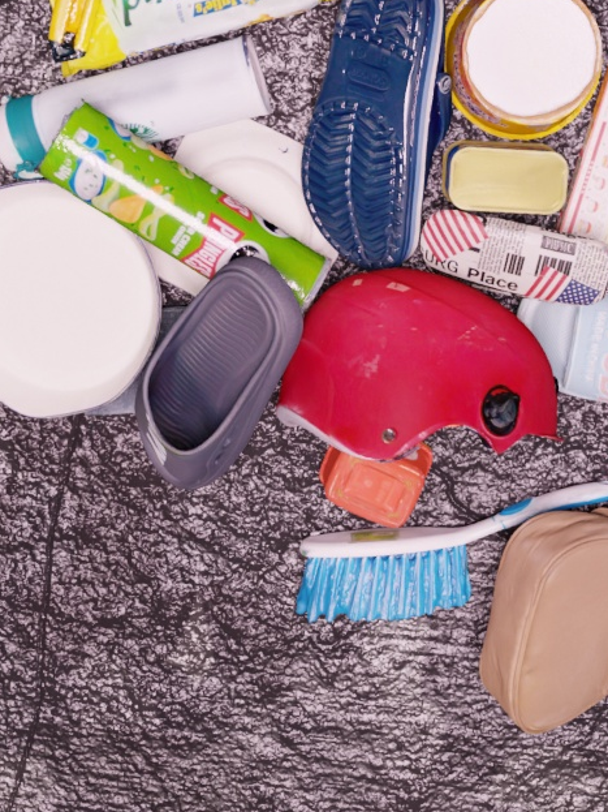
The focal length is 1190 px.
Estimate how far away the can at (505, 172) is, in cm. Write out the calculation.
Opposite edges: (442, 175), (569, 180)
Physical size across the view ≈ 10.7 cm
Size in the image = √((569 - 442)² + (180 - 175)²) = 127 px
Depth = focal length × physical size / size in the image = 1190 × 10.7 / 127 = 100.3 cm
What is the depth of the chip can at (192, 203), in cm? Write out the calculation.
Opposite edges: (58, 133), (314, 299)
Physical size across the view ≈ 24.5 cm
Size in the image = √((314 - 58)² + (299 - 133)²) = 305 px
Depth = focal length × physical size / size in the image = 1190 × 24.5 / 305 = 95.6 cm
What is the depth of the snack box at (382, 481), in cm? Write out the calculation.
Opposite edges: (319, 470), (430, 470)
Physical size across the view ≈ 9.8 cm
Size in the image = 430 - 319 = 111 px
Depth = focal length × physical size / size in the image = 1190 × 9.8 / 111 = 105.1 cm
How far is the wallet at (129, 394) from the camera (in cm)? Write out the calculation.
Opposite edges: (185, 304), (100, 416)
Physical size across the view ≈ 12.5 cm
Size in the image = √((185 - 100)² + (416 - 304)²) = 141 px
Depth = focal length × physical size / size in the image = 1190 × 12.5 / 141 = 105.5 cm
